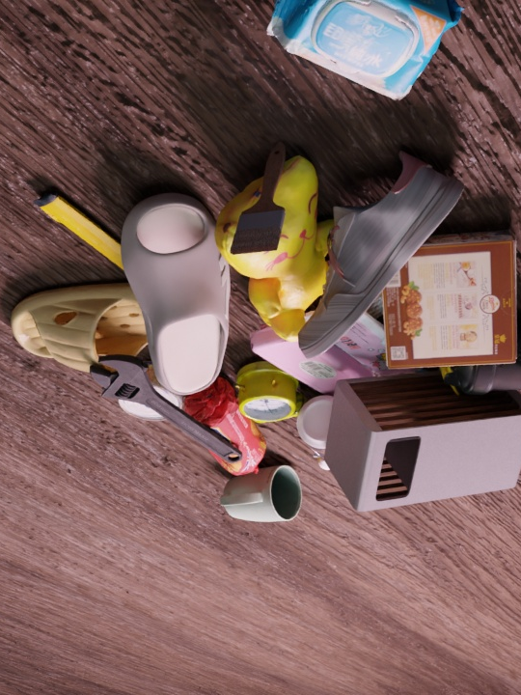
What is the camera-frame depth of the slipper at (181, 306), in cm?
96.2
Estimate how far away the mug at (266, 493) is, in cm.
135.9
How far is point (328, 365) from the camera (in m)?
1.065
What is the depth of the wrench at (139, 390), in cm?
110.7
